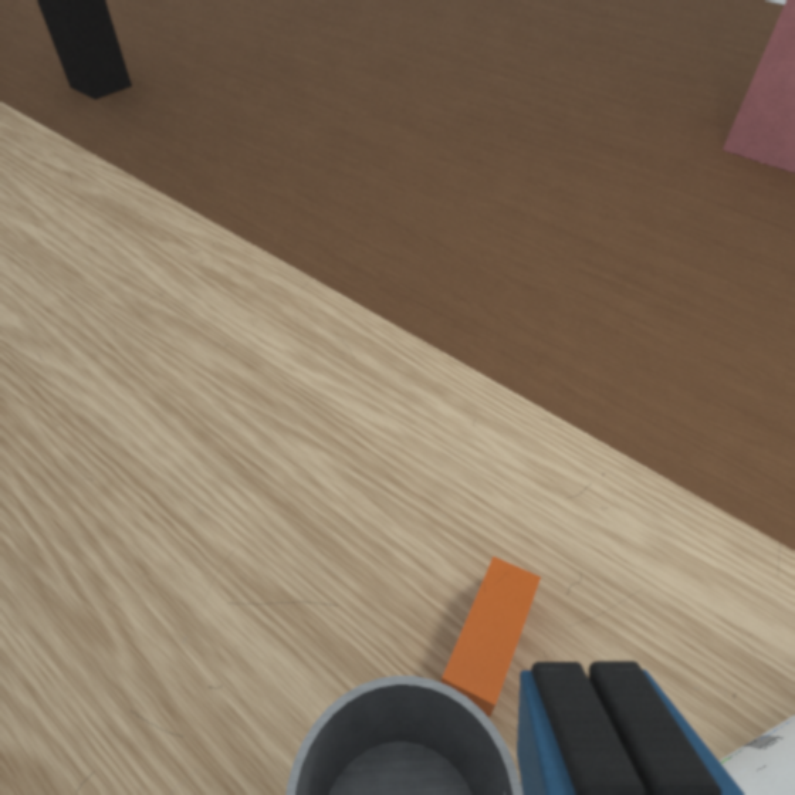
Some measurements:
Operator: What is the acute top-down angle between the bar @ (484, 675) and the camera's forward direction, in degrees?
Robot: 26
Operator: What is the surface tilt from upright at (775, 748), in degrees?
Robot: 37
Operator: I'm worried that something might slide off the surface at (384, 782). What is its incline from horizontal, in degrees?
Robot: 0
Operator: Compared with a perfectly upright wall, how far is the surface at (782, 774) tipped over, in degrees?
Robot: 58
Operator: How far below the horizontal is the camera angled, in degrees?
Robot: 49
